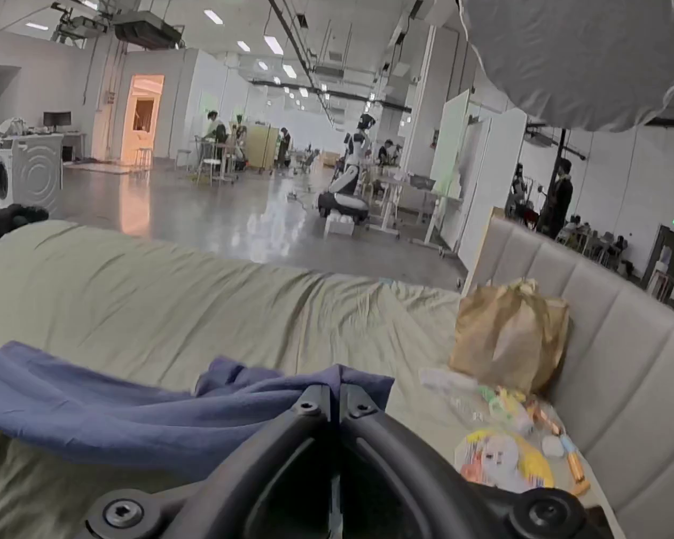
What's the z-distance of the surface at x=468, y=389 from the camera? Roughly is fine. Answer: Somewhere near 0.62 m.
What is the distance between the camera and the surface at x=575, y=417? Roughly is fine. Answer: Maybe 0.48 m.
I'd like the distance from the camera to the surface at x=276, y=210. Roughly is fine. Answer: Around 4.20 m.
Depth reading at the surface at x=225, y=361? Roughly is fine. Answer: Maybe 0.56 m.
